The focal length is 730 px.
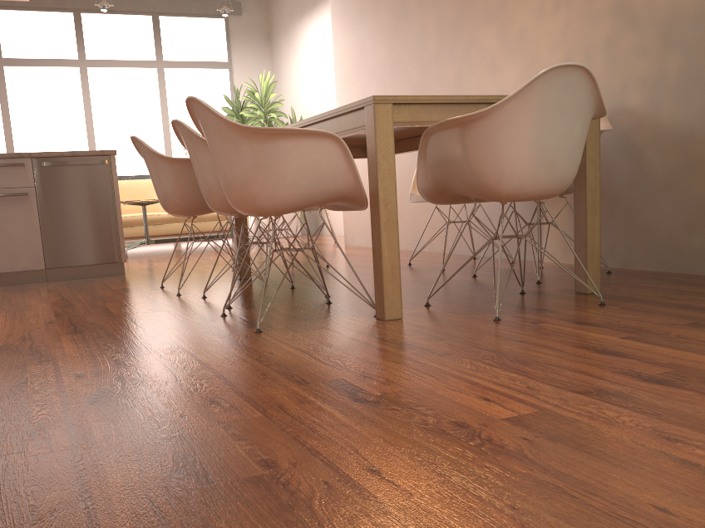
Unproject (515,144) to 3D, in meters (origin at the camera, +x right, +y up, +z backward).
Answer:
(0.57, 0.41, -2.59)

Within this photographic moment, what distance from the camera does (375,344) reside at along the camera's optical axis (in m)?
2.29

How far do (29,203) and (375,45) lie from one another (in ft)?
10.2

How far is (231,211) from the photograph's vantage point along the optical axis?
11.1ft

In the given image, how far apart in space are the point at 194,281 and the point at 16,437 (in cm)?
307

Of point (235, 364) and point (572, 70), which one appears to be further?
point (572, 70)

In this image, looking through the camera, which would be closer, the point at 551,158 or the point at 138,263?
the point at 551,158

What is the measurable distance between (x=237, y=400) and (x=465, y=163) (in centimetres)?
138

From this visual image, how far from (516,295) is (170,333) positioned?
4.79 ft

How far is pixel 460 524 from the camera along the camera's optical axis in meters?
1.00

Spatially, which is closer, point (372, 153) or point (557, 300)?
point (372, 153)

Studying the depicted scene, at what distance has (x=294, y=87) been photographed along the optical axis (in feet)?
33.6

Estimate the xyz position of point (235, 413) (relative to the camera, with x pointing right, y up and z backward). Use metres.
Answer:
(-0.26, -0.33, -1.62)

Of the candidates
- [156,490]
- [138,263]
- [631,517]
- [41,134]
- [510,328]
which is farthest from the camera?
[41,134]

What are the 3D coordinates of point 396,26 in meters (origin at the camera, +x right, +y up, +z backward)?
(0.35, 1.88, -6.01)

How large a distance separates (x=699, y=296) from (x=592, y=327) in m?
0.76

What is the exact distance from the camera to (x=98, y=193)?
5264 mm

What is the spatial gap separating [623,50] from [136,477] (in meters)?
3.46

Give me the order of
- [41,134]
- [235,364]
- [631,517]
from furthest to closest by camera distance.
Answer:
[41,134] → [235,364] → [631,517]

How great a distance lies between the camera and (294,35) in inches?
396

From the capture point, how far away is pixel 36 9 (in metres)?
9.70

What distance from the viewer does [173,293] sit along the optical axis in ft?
13.2

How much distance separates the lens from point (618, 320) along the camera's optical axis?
246 cm
